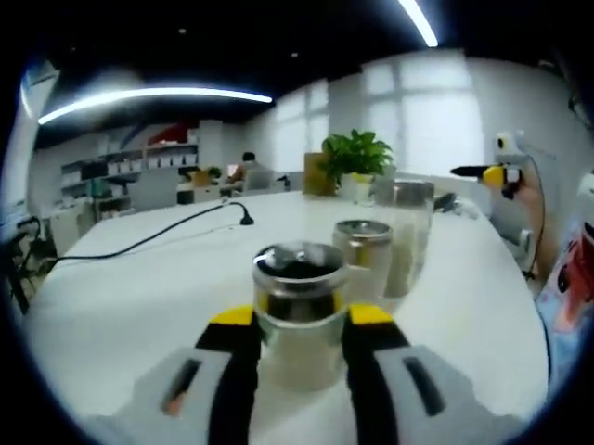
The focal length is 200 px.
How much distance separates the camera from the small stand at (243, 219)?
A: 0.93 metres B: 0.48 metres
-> B
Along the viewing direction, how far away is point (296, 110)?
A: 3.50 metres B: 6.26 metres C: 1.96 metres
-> A
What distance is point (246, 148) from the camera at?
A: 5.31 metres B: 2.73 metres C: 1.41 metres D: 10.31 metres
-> A
